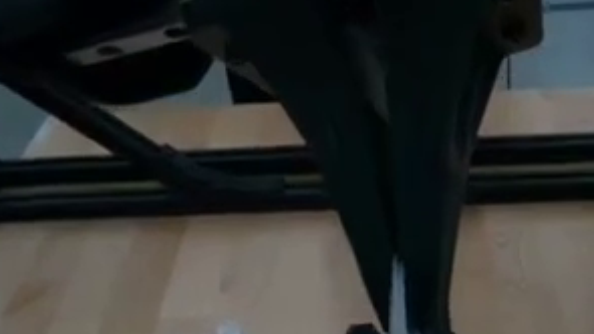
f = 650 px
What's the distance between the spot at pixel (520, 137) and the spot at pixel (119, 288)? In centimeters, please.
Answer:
37.7 centimeters.
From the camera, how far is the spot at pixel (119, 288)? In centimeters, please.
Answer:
52.5 centimeters.
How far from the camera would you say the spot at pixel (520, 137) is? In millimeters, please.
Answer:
600 millimeters.
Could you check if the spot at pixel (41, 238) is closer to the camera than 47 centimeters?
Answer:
No.
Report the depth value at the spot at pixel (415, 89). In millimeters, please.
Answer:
129 millimeters.
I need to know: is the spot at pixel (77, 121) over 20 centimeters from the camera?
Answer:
Yes.
